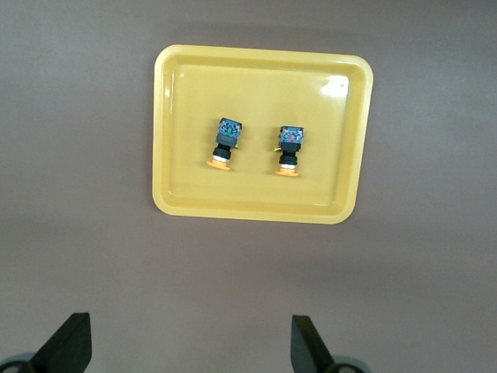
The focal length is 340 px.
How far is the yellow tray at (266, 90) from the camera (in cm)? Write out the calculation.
Actual size ≈ 33.2 cm
Edge pixels: (153, 128), (363, 141)
Size in pixels = √((363 - 153)² + (141 - 128)²) = 210 px
Distance from the camera = focal length × actual size / size in pixels = 340 × 33.2 / 210 = 53.8 cm
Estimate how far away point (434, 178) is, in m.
0.573
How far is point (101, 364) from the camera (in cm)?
66.2
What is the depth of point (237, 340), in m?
0.646
